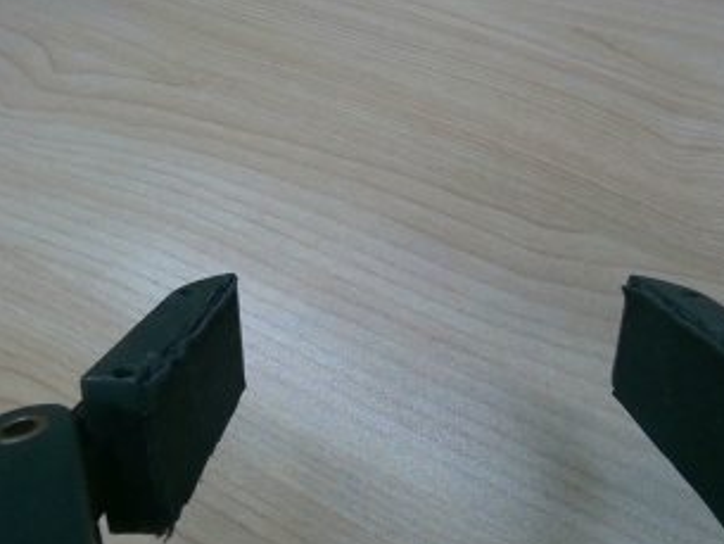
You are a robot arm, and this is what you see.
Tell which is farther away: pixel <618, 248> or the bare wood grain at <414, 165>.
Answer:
I'd go with the bare wood grain at <414, 165>.
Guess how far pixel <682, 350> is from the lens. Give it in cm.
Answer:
7.4cm.
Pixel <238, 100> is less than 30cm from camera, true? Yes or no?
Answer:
yes
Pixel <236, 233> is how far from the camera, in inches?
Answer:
About 6.5in.
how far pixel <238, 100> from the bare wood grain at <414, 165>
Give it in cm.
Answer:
Somewhere around 7.6cm.
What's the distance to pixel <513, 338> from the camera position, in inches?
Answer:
I'd estimate 5.4in.
